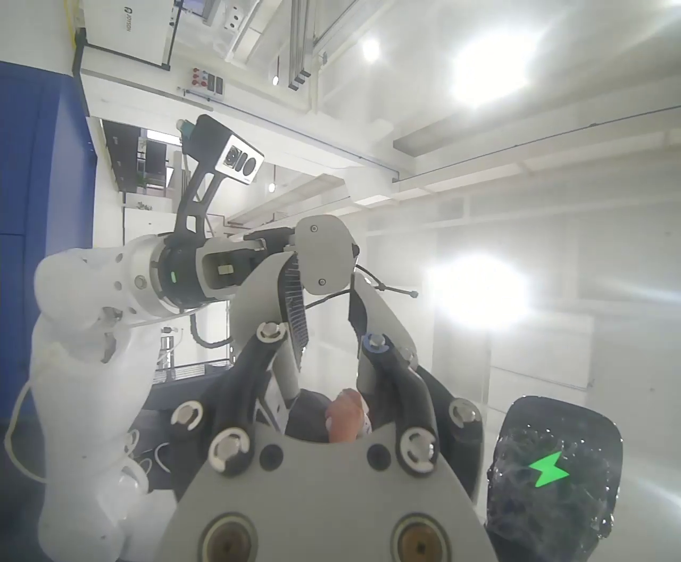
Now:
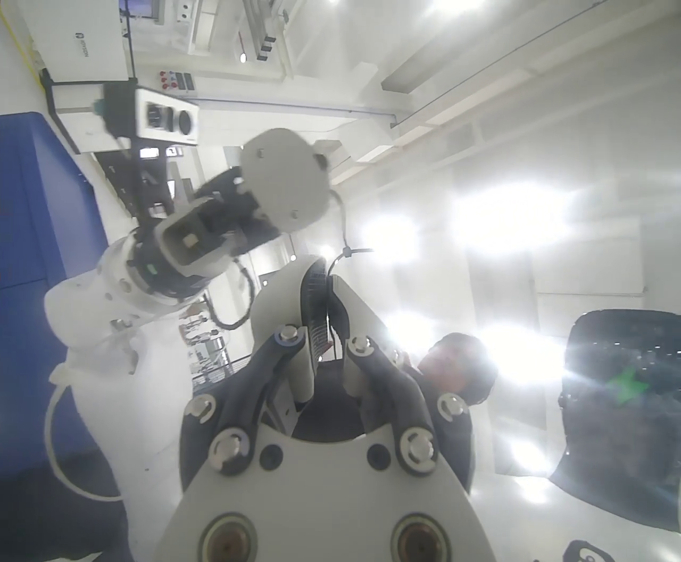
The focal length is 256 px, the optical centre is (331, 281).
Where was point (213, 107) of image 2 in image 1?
[236, 116]
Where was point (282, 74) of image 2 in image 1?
[308, 107]
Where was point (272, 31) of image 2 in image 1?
[309, 67]
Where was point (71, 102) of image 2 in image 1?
[98, 67]
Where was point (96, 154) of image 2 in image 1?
[103, 121]
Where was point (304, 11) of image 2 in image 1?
[342, 59]
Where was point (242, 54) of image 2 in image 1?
[276, 77]
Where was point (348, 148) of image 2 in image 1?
[350, 188]
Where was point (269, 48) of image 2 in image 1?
[302, 80]
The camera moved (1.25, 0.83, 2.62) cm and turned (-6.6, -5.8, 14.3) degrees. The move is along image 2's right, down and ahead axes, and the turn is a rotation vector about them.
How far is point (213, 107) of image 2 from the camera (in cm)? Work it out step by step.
Match in image 1: (236, 116)
Lens distortion: small
Without the rotation = (236, 116) rotated by (6.6, 5.8, -14.3) degrees = (216, 107)
Parallax in x = 216 - 213 = 3 px, too small to triangulate
Estimated depth ~ 392.9 cm
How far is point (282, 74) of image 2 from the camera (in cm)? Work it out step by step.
Match in image 1: (308, 107)
Lens distortion: too large to triangulate
Estimated depth ~ 452.0 cm
